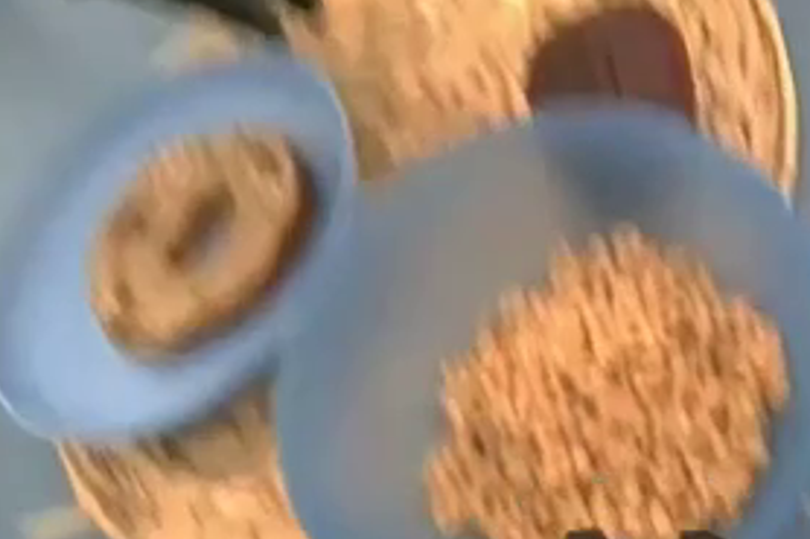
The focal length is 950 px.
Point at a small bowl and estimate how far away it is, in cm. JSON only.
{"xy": [83, 391], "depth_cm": 41.0}
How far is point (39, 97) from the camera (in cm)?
55.9
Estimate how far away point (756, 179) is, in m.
0.27
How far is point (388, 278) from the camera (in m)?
0.32
